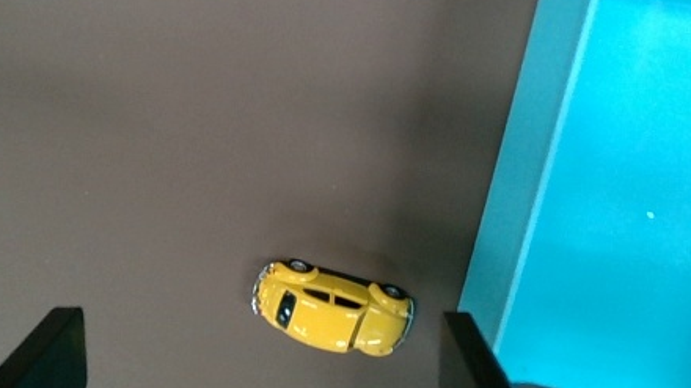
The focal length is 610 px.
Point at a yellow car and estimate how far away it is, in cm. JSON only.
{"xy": [336, 307], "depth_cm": 40.1}
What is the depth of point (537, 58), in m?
0.35
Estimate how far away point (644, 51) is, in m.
0.38
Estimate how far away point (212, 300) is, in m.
0.44
